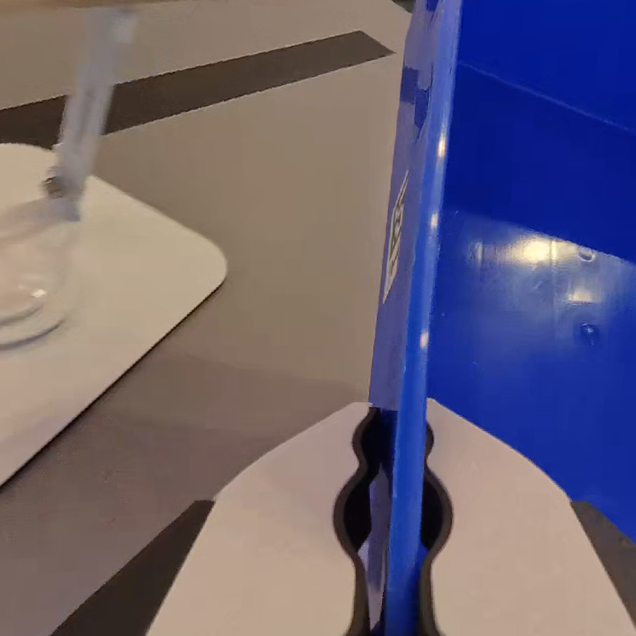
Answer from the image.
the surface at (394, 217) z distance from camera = 17.5 centimeters
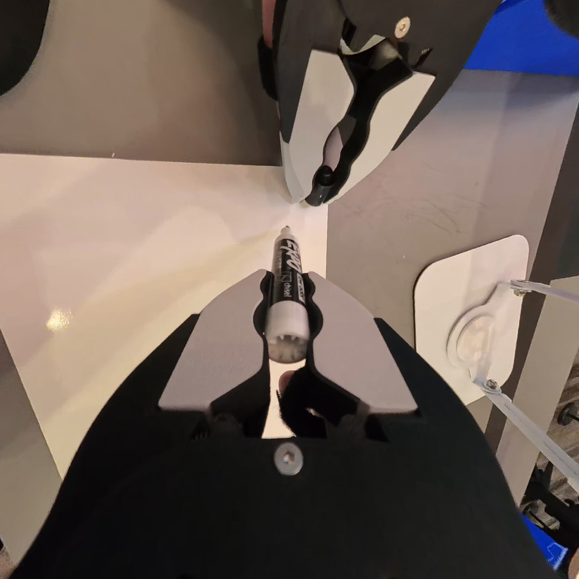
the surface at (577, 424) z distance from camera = 246.1 centimeters
